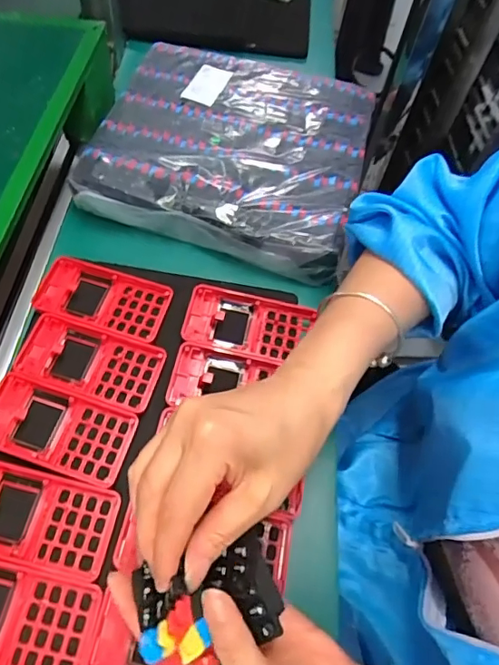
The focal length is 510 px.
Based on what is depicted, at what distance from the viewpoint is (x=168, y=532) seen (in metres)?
0.271

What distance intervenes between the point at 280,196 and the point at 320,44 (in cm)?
66.7

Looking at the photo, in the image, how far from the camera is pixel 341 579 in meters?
0.431

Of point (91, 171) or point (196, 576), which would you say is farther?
point (91, 171)

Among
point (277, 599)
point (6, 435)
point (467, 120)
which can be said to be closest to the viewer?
point (277, 599)

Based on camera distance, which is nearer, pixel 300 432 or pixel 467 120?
pixel 300 432

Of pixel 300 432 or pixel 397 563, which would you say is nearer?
pixel 300 432

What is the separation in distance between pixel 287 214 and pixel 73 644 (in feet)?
1.308

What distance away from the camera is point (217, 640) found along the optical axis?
0.930 feet

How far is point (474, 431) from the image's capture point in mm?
307

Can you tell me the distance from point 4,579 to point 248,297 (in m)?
0.300

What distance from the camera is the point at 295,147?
0.560m

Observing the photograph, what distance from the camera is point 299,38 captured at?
0.960m

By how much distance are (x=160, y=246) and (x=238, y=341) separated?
153mm

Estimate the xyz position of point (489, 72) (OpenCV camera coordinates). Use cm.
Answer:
(35.1, -38.5, 75.1)

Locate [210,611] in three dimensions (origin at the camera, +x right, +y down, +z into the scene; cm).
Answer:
(-2.2, 14.6, 28.2)

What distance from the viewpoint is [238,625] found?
0.921ft

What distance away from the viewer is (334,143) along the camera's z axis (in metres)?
0.577

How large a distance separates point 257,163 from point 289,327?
0.185 metres

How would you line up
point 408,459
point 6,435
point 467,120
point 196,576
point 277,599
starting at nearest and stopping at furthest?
point 196,576
point 277,599
point 6,435
point 408,459
point 467,120

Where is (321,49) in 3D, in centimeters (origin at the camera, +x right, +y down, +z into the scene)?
(14.7, -58.1, 101.3)

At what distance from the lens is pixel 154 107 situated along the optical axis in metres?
0.582

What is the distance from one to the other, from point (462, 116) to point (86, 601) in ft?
2.819
